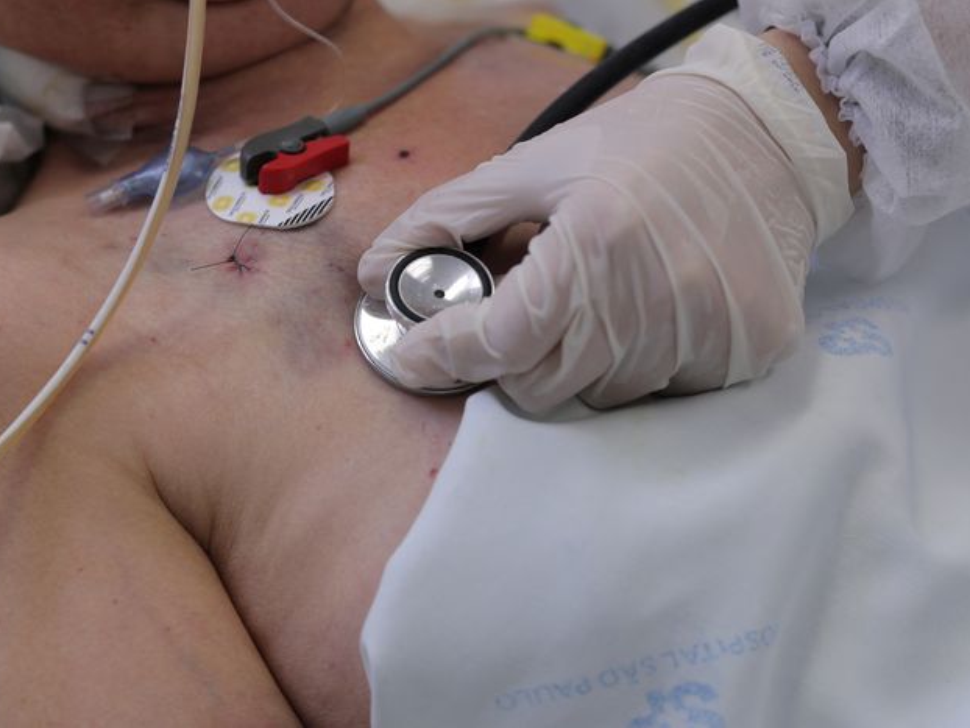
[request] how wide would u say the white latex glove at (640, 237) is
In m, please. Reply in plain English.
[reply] It's about 0.091 m across.
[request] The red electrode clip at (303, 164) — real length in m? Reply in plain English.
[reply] Maybe 0.035 m.
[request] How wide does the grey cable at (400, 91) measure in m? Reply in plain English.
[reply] Best guess: 0.004 m.
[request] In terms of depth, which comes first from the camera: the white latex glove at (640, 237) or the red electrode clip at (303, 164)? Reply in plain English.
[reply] Closer: the white latex glove
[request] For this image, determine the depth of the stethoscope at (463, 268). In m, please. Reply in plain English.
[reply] Looks like 0.504 m.
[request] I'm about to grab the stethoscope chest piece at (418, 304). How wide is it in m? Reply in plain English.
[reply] I'd say 0.046 m.
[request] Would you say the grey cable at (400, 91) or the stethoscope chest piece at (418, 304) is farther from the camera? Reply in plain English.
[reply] The grey cable lies farther out.
